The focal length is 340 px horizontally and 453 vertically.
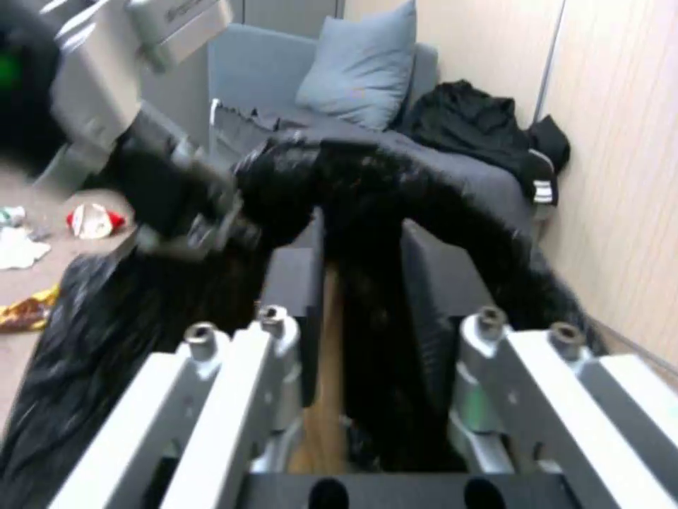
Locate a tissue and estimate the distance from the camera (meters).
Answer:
[18,249], 0.907 meters

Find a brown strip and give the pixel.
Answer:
[326, 368]

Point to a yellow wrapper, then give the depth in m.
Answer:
[25,316], 0.653 m

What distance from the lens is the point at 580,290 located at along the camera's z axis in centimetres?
101.3

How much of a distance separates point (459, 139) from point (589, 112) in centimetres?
35.4

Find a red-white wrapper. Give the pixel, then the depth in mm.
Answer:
(92, 220), 1017 mm

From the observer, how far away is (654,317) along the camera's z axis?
868 mm

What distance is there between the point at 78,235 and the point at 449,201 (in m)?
1.18

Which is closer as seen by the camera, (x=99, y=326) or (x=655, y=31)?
(x=99, y=326)

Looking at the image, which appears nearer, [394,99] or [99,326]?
[99,326]

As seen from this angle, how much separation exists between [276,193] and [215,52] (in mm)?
1699

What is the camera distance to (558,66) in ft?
3.38

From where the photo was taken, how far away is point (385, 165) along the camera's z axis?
18.5 centimetres

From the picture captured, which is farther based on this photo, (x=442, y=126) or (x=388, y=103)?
(x=388, y=103)

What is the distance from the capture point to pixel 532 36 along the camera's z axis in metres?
1.09

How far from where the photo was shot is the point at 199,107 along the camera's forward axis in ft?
5.89

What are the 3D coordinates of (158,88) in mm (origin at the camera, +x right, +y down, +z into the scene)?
(-899, -618, 1698)

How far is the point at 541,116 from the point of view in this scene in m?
1.08

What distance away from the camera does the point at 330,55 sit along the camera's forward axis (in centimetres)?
148.2

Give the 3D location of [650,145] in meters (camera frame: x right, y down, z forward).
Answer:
(0.776, -0.208, 0.862)

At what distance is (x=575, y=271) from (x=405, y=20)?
0.85 metres
